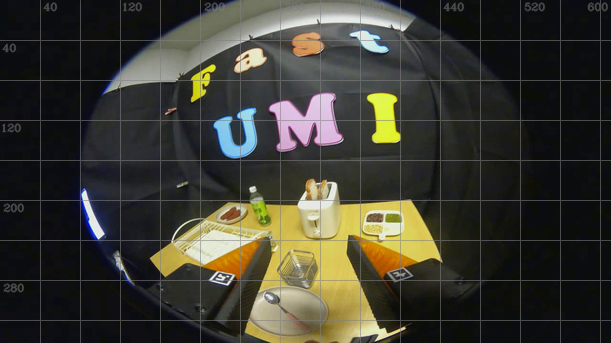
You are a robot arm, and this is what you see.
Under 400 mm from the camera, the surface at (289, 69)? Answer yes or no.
No

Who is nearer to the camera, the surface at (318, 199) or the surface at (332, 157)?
The surface at (318, 199)

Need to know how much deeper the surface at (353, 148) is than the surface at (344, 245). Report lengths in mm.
277 mm

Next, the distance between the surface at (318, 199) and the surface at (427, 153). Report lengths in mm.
677 mm

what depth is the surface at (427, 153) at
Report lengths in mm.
680 mm

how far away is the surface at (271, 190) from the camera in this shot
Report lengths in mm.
913 mm

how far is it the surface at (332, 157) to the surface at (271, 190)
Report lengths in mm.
424 mm

